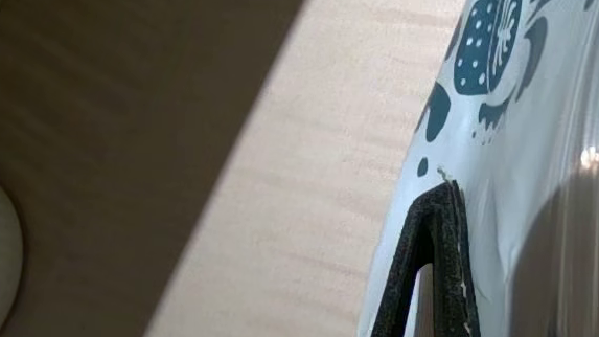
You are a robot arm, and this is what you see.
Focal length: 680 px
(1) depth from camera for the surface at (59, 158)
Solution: I'd say 300 millimetres.
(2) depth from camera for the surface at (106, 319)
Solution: I'd say 267 millimetres.
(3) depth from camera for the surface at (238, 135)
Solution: I'd say 263 millimetres.
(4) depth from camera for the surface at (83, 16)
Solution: I'd say 317 millimetres.
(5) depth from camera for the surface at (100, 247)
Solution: I'd say 277 millimetres.
